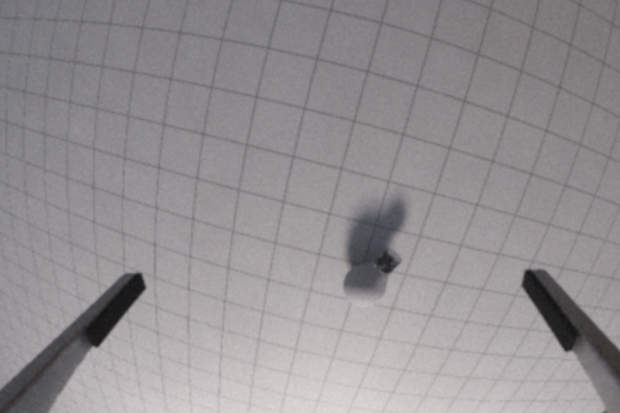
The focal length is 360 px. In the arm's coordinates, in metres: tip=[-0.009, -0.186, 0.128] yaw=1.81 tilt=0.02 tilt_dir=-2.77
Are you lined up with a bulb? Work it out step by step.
Bulb: pixel (370, 279)
Going straight down, the gripper lands at: (344, 160)
Error right in the picture: about 0.015 m
Error up in the picture: about -0.074 m
Picture right, in the arm's axes = (cos(yaw), sin(yaw)) = (cos(1.81), sin(1.81)) = (-0.237, 0.972)
Picture up, in the arm's axes = (-sin(yaw), cos(yaw)) = (-0.972, -0.237)
Move = error right * picture right + error up * picture up = 0.015 * (-0.237, 0.972) + (-0.074) * (-0.972, -0.237) = (0.068, 0.032) m
Goal = tip + move = (-0.009, -0.186) + (0.068, 0.032) = (0.059, -0.154) m
Distance to move = sqrt(0.068^2 + 0.032^2) = 0.075 m
Lined up (within 0.02 m)? 0.075 >= 0.02, so no
